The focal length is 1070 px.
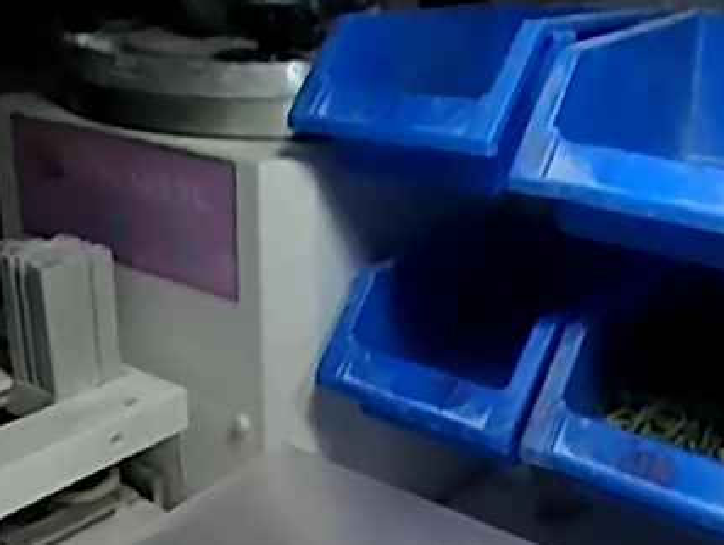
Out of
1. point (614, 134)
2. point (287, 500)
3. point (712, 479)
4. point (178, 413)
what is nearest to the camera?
point (712, 479)

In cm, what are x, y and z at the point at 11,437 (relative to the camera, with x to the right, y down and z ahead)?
(-18.2, 8.6, 57.0)

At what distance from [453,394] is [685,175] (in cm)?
16.5

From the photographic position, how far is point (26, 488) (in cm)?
53.2

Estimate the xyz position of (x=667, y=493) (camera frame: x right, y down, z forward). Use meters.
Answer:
(0.130, 0.094, 0.449)

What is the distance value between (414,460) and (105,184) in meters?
0.25

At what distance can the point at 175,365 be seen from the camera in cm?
62.5

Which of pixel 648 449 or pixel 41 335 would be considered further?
pixel 41 335

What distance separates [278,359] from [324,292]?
0.144 ft

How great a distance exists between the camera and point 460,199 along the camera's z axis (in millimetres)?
592

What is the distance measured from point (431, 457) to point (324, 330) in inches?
4.79

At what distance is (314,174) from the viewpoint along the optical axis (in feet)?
1.84

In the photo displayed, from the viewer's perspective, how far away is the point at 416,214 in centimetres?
58.8

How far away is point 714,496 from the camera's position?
43.6 cm

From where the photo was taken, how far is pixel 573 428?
47.9cm

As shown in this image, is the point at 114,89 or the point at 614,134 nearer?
the point at 614,134

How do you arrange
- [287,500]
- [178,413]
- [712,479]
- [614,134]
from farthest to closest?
[178,413] > [287,500] > [614,134] > [712,479]

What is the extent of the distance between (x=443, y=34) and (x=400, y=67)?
5.0 cm

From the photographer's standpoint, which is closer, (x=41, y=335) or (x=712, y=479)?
(x=712, y=479)

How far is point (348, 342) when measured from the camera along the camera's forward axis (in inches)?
22.11

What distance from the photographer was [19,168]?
2.252ft

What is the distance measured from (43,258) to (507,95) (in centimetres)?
27.6

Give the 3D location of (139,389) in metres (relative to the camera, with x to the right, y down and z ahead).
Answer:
(-0.123, 0.065, 0.606)
